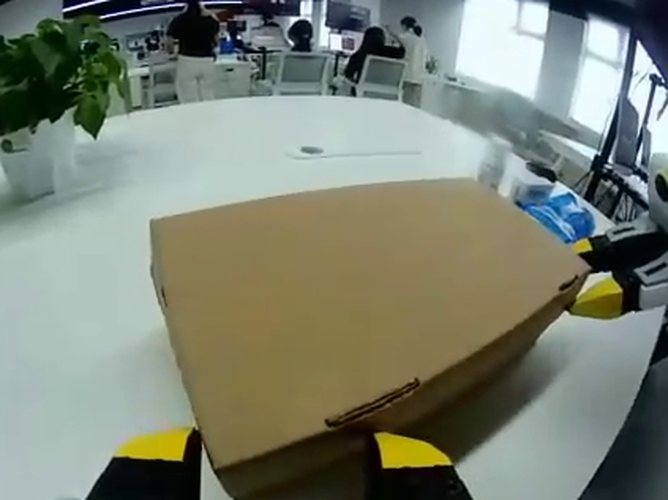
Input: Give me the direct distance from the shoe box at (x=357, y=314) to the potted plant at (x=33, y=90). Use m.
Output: 0.475 m.
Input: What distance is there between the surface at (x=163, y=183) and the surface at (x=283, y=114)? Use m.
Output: 0.474 m.
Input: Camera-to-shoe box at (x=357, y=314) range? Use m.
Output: 0.136 m.
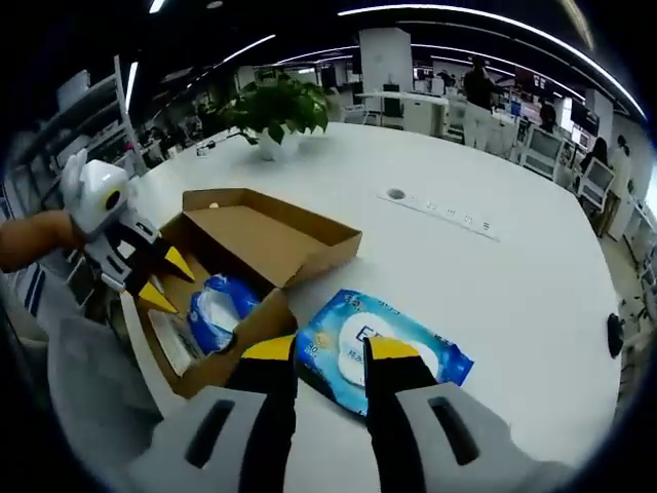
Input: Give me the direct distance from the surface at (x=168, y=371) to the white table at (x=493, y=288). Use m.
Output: 0.437 m.
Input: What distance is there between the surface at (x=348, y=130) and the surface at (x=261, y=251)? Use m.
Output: 0.855 m.
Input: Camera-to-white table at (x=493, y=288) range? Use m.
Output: 0.260 m.
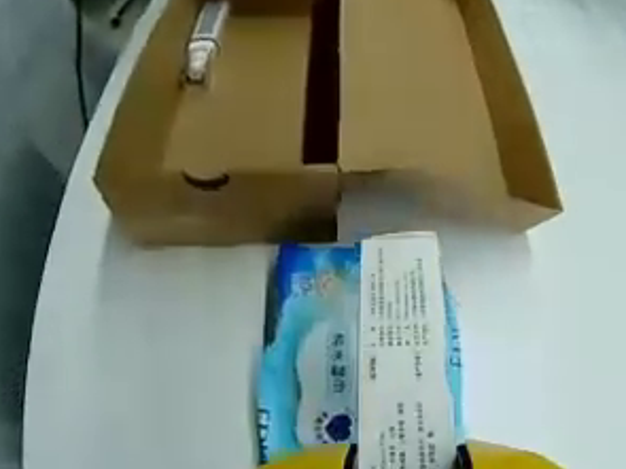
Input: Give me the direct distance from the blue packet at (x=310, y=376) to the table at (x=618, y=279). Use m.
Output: 0.250 m.
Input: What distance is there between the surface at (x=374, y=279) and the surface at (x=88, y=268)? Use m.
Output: 0.274 m.
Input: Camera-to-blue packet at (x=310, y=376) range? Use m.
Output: 0.237 m.
